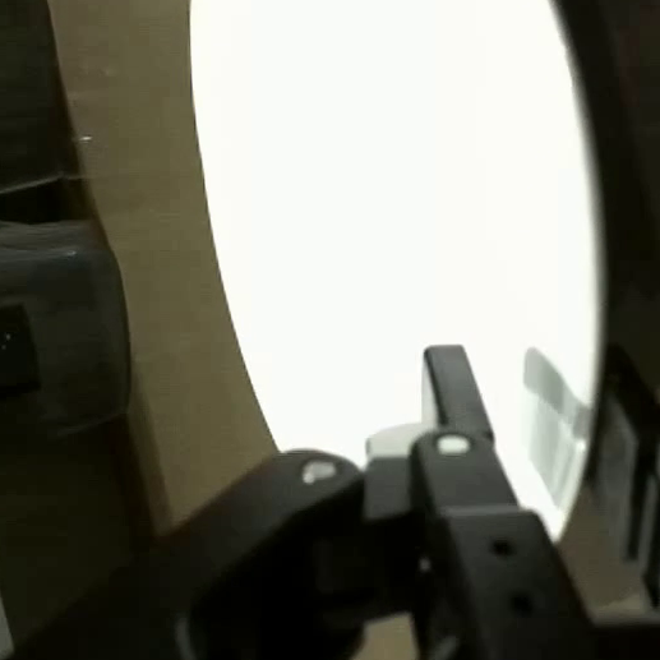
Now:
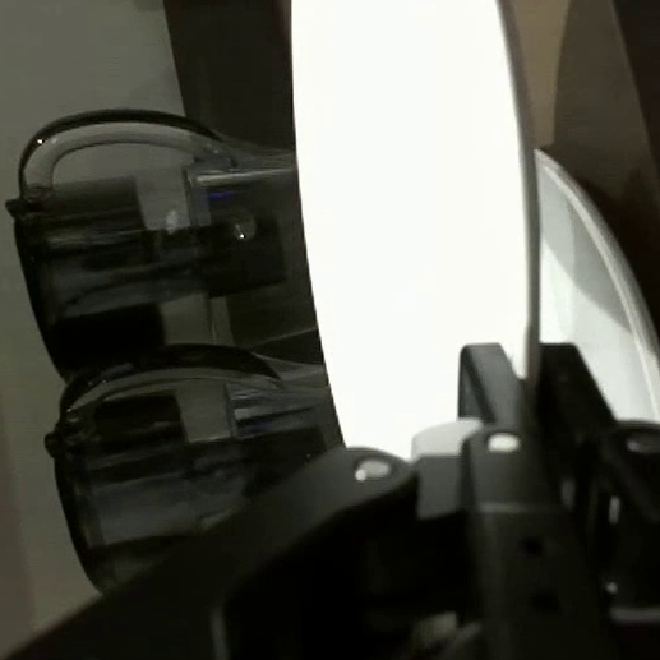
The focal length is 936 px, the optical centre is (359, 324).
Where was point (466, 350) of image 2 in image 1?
moved
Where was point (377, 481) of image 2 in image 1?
on the gripper
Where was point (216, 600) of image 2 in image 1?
on the gripper
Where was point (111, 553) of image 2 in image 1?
out of view
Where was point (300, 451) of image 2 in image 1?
out of view
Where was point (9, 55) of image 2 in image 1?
out of view
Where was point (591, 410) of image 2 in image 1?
on the gripper
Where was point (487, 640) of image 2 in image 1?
on the gripper
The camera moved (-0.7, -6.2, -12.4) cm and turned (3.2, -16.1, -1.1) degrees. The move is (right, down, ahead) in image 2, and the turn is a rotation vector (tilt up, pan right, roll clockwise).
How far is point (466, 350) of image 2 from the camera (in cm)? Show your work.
Same point in image 1: it moved, so can't triangulate
Depth by eye ≈ 16.6 cm
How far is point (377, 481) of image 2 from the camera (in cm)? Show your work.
Same point in image 1: it moves with the camera, so can't triangulate
Depth by eye ≈ 12.1 cm
